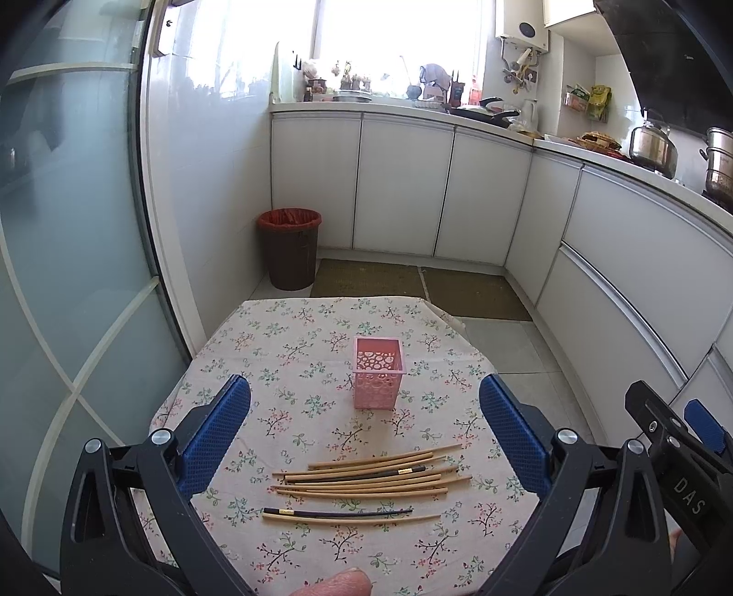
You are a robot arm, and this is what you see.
Guess how far the floral cloth at (293,348) is from the lens. (Unit: centimetres) Leave out the unit. Answer: 55.7
What width must the gripper clear to close on the pink perforated holder at (378,377), in centimetres? Leave out the unit. Answer: 7.2
